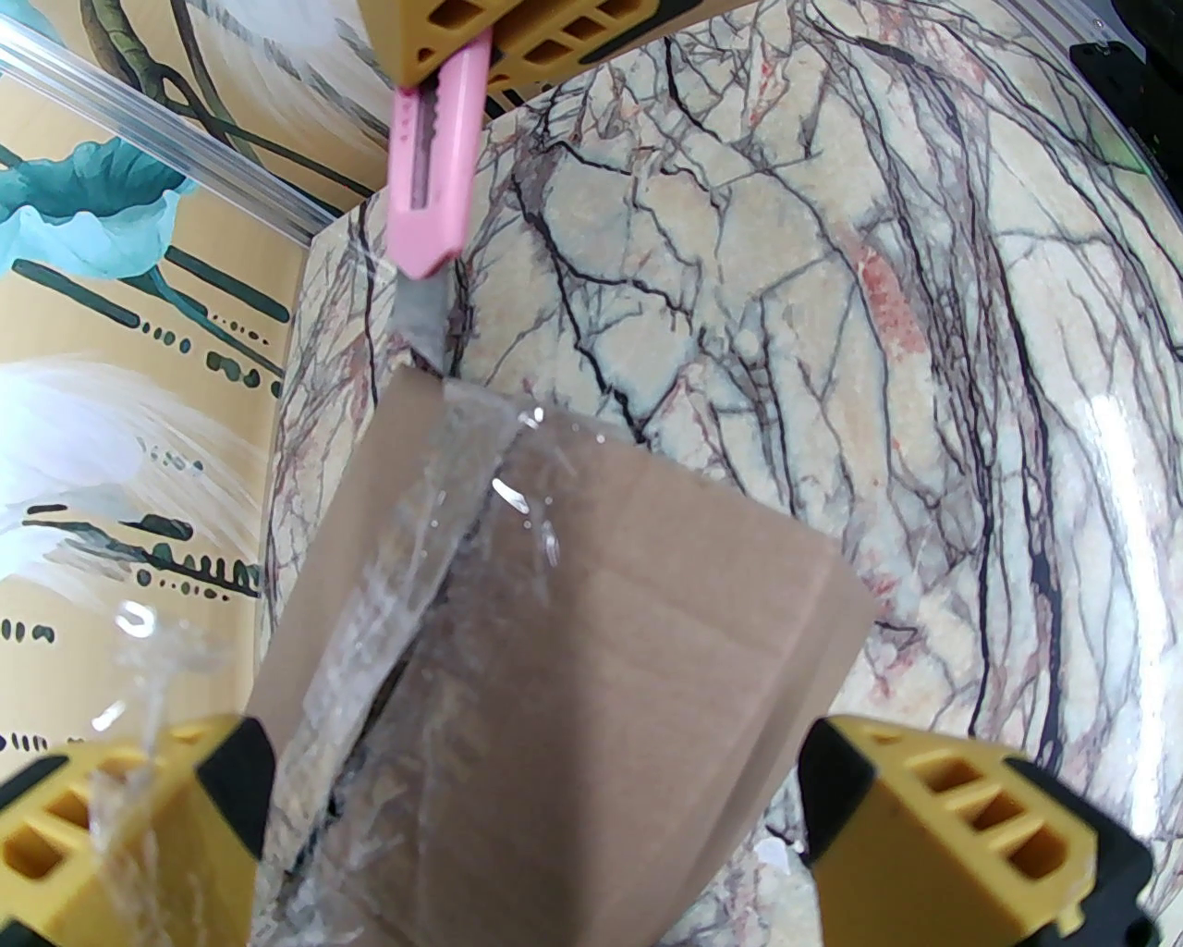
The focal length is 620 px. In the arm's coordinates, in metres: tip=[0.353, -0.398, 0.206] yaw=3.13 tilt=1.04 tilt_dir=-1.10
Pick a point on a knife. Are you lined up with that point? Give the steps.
Knife: at (433, 185)
Where the gripper would land if lowered vertically: (787, 695)
Offset right in the picture ≈ -0.009 m
Offset up in the picture ≈ 0.114 m
Picture right, in the arm's axes = (cos(yaw), sin(yaw)) = (cos(3.13), sin(3.13)) = (-1.000, 0.012)
Picture up, in the arm's axes = (-sin(yaw), cos(yaw)) = (-0.012, -1.000)
Move = offset right · picture right + offset up · picture up = -0.009 · (-1.000, 0.012) + 0.114 · (-0.012, -1.000) = (0.008, -0.114) m
New position = tip + move = (0.353, -0.398) + (0.008, -0.114) = (0.361, -0.512) m
Distance to move = √(0.008² + (-0.114)²) = 0.114 m
Lined up (within 0.02 m)? 0.114 ≥ 0.02, so no
